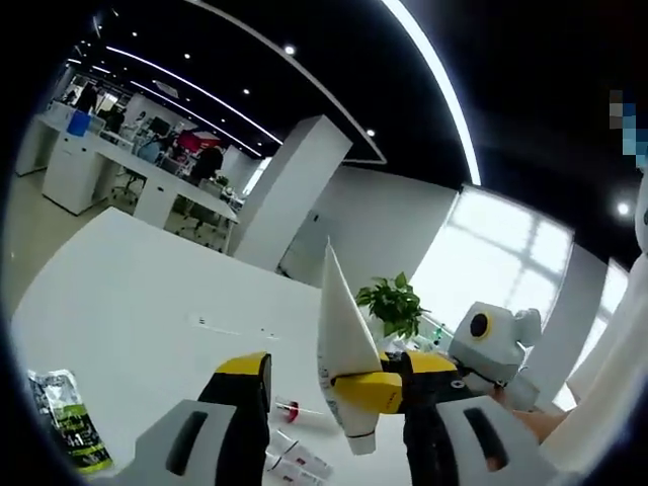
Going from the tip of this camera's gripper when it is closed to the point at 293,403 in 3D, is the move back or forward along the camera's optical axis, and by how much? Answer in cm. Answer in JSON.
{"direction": "forward", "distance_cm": 22.0}

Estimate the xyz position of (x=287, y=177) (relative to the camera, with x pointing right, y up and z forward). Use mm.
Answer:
(-596, 1008, 2570)

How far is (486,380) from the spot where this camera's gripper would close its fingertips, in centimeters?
14.4

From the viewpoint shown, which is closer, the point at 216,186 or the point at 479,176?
the point at 479,176

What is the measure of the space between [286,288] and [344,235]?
2317 millimetres

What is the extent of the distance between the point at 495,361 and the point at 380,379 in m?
0.10

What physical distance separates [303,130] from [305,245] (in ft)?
6.41

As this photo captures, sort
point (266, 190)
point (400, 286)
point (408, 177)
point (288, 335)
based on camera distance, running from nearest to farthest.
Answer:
1. point (288, 335)
2. point (400, 286)
3. point (266, 190)
4. point (408, 177)

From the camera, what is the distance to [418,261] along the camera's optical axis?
2.51 meters

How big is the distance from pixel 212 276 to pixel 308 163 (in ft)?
7.71

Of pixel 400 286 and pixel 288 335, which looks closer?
pixel 288 335

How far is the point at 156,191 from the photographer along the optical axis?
1.46 metres

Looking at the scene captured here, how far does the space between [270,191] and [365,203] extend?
4.933 ft

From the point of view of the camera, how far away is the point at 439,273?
233.0cm

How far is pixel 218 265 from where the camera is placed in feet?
2.70

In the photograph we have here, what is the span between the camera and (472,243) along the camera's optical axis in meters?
2.17

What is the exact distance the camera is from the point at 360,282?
9.483ft

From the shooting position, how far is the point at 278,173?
8.291 ft

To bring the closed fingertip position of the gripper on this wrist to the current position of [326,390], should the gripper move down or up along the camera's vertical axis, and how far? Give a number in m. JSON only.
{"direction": "down", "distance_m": 0.040}

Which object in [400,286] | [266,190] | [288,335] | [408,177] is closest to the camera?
[288,335]

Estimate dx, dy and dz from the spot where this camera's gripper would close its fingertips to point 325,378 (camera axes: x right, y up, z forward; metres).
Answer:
(-0.003, -0.029, 0.000)

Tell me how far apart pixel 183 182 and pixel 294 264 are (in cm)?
231.5

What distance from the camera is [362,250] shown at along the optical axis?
304.1cm

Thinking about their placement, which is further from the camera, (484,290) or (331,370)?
(484,290)

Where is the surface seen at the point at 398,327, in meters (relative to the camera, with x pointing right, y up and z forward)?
(0.311, -0.341, 0.958)

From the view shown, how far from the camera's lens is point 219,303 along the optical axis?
57.9 cm

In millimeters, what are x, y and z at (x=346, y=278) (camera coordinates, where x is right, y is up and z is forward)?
(188, -320, 3046)
